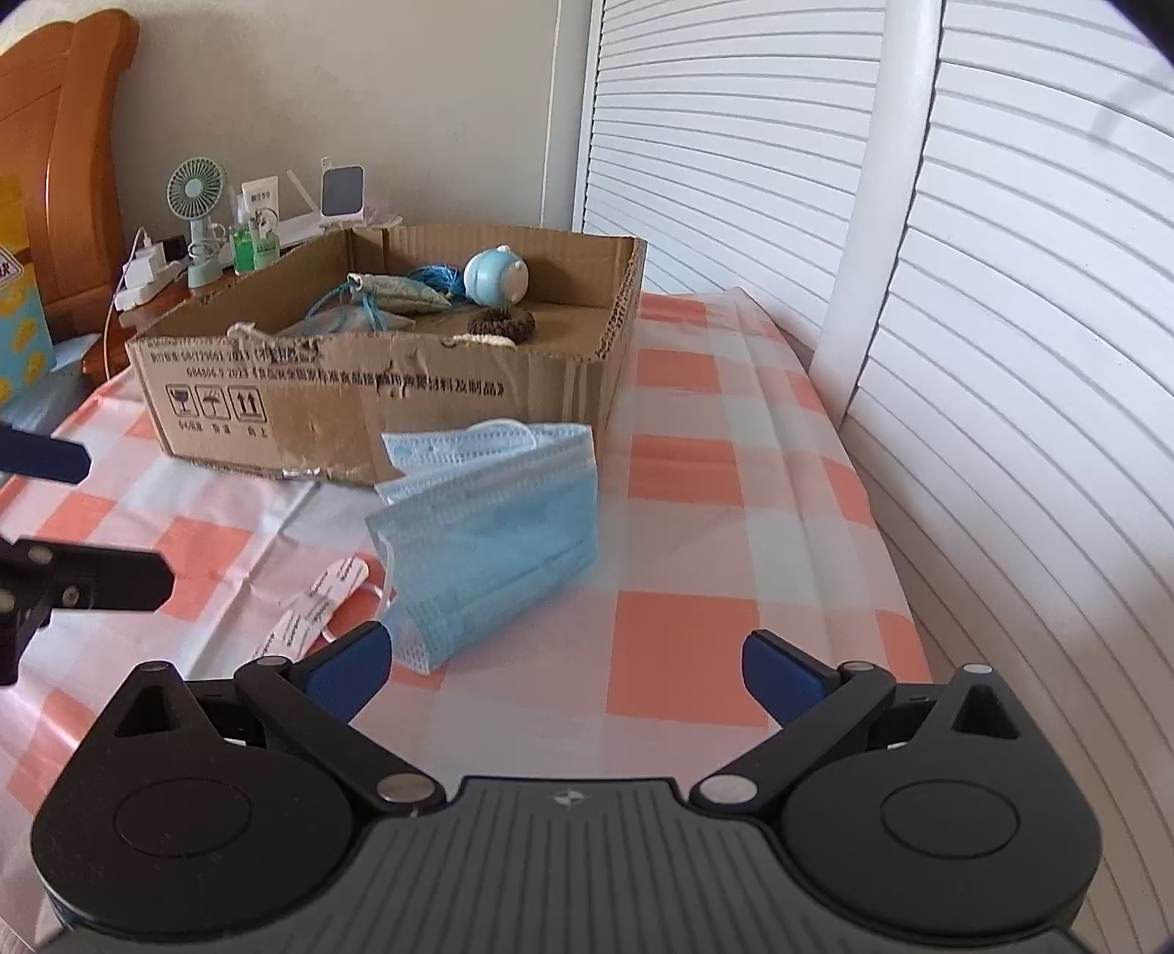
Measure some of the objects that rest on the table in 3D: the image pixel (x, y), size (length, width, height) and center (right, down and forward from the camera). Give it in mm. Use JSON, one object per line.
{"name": "blue face mask", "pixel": [483, 524], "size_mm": [81, 78, 52], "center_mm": [-34, 20, 191]}

